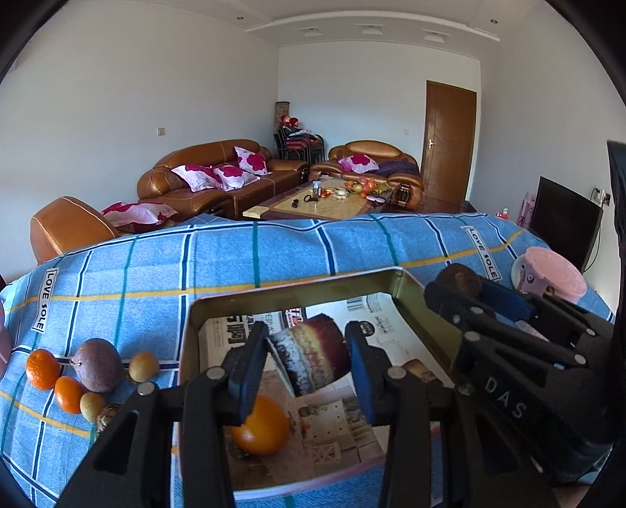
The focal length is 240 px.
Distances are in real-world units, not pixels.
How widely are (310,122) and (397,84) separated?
1.698 metres

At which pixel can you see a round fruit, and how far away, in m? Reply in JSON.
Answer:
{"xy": [262, 426], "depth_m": 0.109}

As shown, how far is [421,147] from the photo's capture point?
129.34 inches

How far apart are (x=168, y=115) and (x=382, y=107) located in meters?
3.195

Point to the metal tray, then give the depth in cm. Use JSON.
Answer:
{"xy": [290, 291], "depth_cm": 20.6}

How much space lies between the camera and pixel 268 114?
3.476 metres

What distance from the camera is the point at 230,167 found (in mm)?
2287

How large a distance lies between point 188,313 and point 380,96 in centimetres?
429.9

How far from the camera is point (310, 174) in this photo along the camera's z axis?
3.149m

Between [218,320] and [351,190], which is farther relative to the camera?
[351,190]

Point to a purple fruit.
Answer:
[98, 365]

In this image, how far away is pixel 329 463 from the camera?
4.42 inches

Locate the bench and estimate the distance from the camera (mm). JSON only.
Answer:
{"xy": [274, 253], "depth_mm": 250}

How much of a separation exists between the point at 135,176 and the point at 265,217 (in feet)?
5.320

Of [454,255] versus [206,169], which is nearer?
[454,255]

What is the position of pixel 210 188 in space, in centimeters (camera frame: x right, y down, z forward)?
(-81.9, -67.0, 185.6)

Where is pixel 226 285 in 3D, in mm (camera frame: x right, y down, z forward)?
(-80, 18, 230)

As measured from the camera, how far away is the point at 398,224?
0.955 feet

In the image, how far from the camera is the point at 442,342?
0.582ft

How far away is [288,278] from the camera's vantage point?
242mm

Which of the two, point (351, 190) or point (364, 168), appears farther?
point (364, 168)
